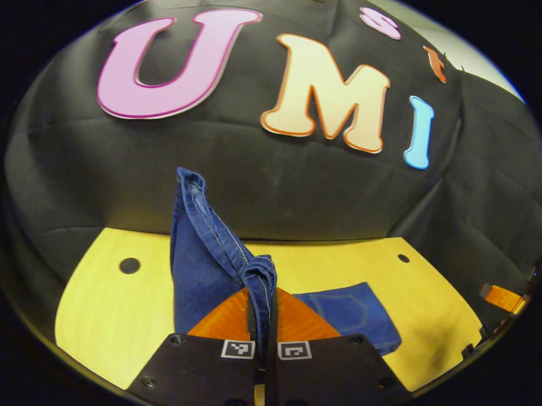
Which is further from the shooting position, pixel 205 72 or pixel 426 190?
pixel 426 190

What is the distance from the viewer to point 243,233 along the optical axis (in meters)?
0.491

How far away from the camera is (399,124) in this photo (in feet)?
1.399

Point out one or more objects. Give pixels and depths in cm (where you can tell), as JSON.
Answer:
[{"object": "blue jeans", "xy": [352, 314]}, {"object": "yellow wooden table", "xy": [123, 314], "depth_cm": 21.2}, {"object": "denim", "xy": [202, 242]}]

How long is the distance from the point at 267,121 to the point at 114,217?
45.4 cm

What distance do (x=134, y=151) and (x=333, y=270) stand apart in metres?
0.582

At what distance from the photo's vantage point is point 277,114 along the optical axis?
354 mm

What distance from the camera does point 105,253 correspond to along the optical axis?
315mm

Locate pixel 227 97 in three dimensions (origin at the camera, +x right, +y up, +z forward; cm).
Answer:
(-8.1, 22.9, 30.9)

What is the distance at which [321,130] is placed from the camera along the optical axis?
39.3 centimetres

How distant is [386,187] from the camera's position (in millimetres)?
540

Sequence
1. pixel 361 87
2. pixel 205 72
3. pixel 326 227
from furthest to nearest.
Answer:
pixel 326 227
pixel 361 87
pixel 205 72

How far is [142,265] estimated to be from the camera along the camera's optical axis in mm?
339

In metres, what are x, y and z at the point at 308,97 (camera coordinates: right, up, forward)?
(0.082, 0.255, 0.350)

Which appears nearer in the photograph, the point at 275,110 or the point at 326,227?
the point at 275,110

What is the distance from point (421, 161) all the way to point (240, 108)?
63.1 cm

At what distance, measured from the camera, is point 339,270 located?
48.4cm

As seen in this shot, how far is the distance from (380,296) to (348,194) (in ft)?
1.106
